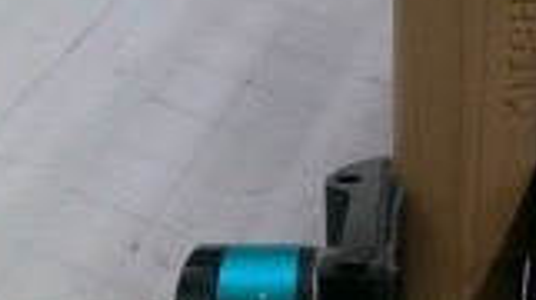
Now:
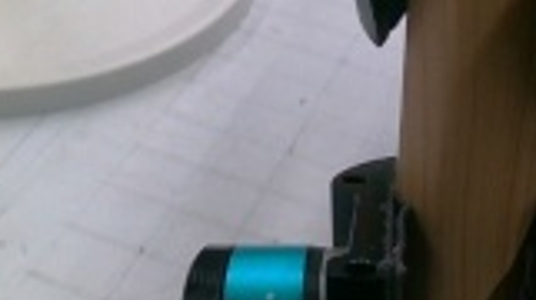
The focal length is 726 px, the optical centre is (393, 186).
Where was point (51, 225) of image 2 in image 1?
[164, 56]
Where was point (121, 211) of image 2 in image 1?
[227, 47]
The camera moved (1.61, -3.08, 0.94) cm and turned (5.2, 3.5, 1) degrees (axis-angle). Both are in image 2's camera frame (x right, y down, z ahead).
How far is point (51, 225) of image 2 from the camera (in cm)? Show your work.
In image 1: (164, 56)
Lens distortion: small
With the camera's turn undone = (164, 56) rotated by (-5.2, -3.5, -1) degrees = (116, 125)
Parallax in y = 125 - 225 = -100 px
Pixels from centre = 125 - 186 = -61 px
Depth = (focal length · move down - pixels from centre · move ahead) / parallax = (726 · (-3.08) - (-61) · 0.94) / (-100) = (-2236.08 - (-57.34)) / (-100) = -2178.74 / (-100) = 21.8 cm
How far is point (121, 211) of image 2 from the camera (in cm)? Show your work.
In image 1: (227, 47)
Lens distortion: small
With the camera's turn undone = (227, 47) rotated by (-5.2, -3.5, -1) degrees = (180, 116)
Parallax in y = 116 - 211 = -95 px
Pixels from centre = 116 - 186 = -70 px
Depth = (focal length · move down - pixels from centre · move ahead) / parallax = (726 · (-3.08) - (-70) · 0.94) / (-95) = (-2236.08 - (-65.8)) / (-95) = -2170.28 / (-95) = 22.8 cm
